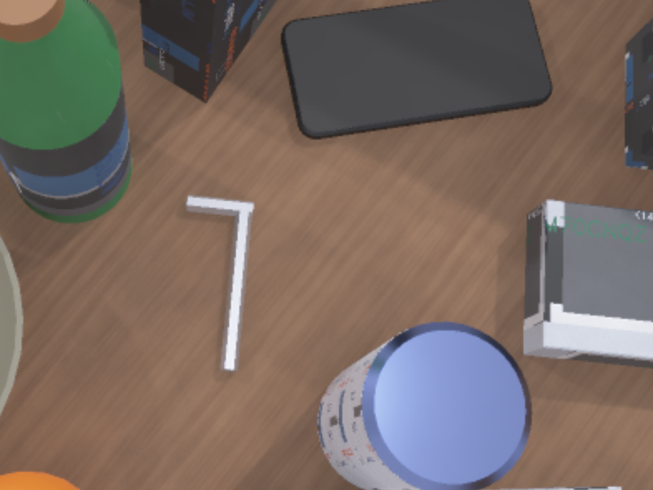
Depth of the hex key @ [235, 269] from the viewer?
[1] 486 mm
[2] 863 mm
[3] 1534 mm
[4] 2725 mm
=> [1]
Tell me the distance from the viewpoint to the box @ [617, 286].
[1] 493 mm
[2] 134 mm
[3] 207 mm
[4] 319 mm
=> [1]
Compare the surface at [22, 173] with the surface at [165, 88]: which one is closer to the camera?
[1] the surface at [22, 173]
[2] the surface at [165, 88]
=> [1]
Camera-to-surface at [52, 391] range?
[1] 464 mm
[2] 237 mm
=> [1]
Compute the norm of the vector from the hex key @ [235, 269] to the box @ [617, 286].
[1] 95 mm
[2] 189 mm
=> [2]
Please tell me the depth of the surface at [105, 338] as seen from the camera.
[1] 755 mm
[2] 474 mm
=> [2]
I'm wondering how far the surface at [530, 273] is from the surface at [271, 2].
[1] 404 mm
[2] 199 mm
[3] 48 mm
[4] 98 mm
=> [2]
